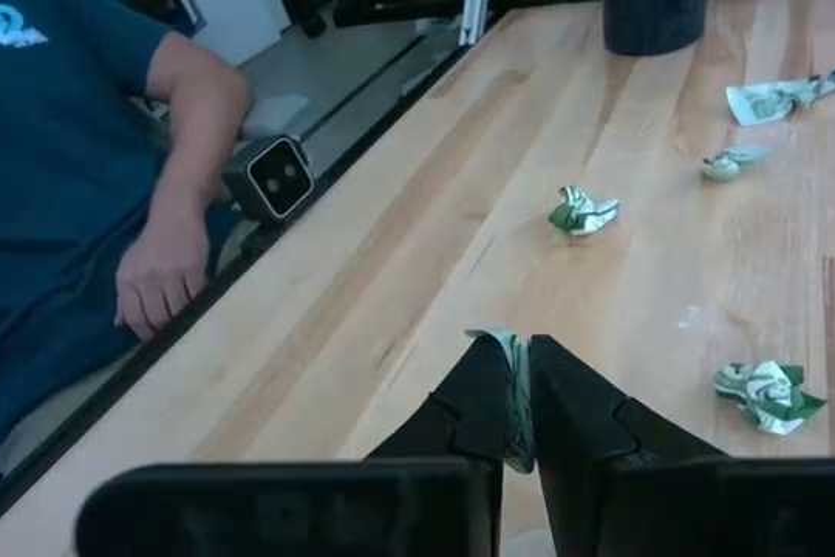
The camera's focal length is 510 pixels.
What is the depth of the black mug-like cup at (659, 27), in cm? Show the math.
Real span ≈ 8.4 cm
Endpoints: (603, 27), (702, 27)
Span in the image = 702 - 603 = 99 px
Distance = focal length · real span / span in the image = 510 · 8.4 / 99 = 43.3 cm
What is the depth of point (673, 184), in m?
0.301
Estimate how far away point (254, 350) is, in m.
0.280
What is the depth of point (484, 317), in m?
0.258
